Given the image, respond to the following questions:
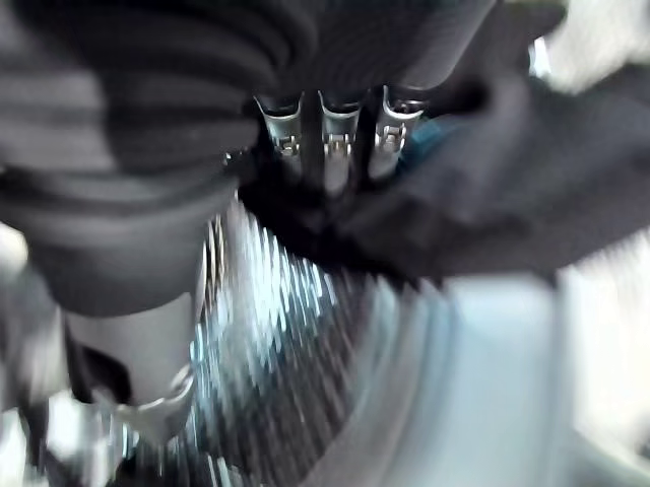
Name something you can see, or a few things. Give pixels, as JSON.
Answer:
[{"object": "drum", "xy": [264, 336]}]

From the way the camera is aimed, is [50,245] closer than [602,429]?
Yes

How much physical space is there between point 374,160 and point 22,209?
9.0cm

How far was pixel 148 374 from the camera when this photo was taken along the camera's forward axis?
0.216 feet

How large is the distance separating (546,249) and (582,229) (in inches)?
0.62

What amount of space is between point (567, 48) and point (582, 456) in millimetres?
231

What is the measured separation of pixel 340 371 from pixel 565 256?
0.287ft

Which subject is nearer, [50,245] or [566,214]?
[50,245]

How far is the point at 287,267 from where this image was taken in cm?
12.5

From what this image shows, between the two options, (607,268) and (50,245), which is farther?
(607,268)

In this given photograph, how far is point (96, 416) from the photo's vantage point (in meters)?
0.130

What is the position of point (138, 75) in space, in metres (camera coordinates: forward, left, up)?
(0.038, 0.020, 0.021)

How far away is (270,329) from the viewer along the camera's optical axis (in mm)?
134

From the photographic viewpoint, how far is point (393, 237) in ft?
0.366

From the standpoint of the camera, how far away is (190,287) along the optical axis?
6.2 centimetres

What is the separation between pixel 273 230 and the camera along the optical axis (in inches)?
4.68

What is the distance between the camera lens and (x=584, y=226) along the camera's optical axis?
0.113 metres

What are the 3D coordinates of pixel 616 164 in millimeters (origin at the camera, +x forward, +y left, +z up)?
(121, -117, 36)
